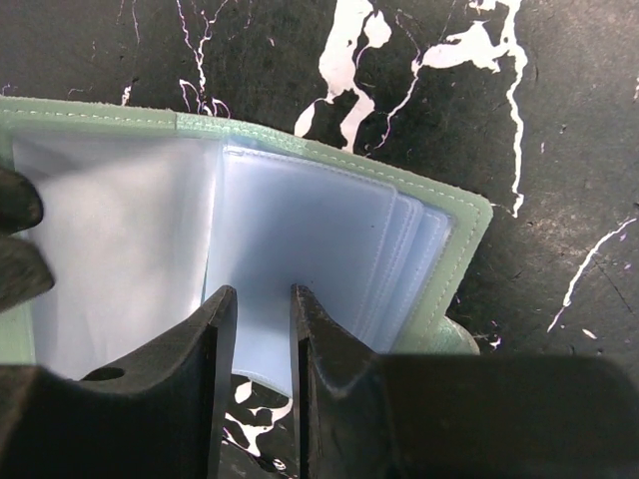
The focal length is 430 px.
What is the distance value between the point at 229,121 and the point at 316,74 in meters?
0.032

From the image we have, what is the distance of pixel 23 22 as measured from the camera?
149 mm

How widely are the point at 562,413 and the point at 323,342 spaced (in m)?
0.062

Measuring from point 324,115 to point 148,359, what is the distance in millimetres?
87

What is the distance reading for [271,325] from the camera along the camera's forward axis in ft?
0.525

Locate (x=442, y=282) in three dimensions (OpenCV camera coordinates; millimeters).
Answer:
(38, 14, 140)

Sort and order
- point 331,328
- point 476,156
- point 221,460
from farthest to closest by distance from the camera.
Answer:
point 221,460 > point 476,156 > point 331,328

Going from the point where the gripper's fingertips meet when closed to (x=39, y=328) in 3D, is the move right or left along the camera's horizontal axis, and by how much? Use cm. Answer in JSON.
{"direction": "left", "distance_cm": 7.1}

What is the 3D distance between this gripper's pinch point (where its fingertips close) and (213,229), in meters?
0.029

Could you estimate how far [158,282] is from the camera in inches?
5.96

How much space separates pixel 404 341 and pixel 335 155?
6.7cm

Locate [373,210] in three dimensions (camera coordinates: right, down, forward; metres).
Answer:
(0.016, -0.009, 0.135)

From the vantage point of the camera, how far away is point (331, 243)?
0.141 m

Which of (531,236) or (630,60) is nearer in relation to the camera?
(630,60)

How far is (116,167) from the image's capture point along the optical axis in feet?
0.416

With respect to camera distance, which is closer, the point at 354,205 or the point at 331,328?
the point at 331,328

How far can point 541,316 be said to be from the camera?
13.7cm

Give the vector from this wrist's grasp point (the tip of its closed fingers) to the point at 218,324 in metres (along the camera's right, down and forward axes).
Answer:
(-0.005, 0.002, -0.041)

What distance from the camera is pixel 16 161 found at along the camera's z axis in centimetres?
10.9

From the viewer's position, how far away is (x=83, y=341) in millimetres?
145

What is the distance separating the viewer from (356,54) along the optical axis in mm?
123

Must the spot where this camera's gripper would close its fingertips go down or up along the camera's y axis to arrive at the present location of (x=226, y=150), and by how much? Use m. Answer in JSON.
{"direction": "up", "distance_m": 0.048}

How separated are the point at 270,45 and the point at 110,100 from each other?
0.214 feet

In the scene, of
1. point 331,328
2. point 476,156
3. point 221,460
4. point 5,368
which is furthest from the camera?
point 221,460

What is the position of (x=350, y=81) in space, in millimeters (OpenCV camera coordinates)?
(9, -45, 126)

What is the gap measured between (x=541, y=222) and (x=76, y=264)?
0.140 metres

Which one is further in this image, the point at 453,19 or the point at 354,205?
the point at 354,205
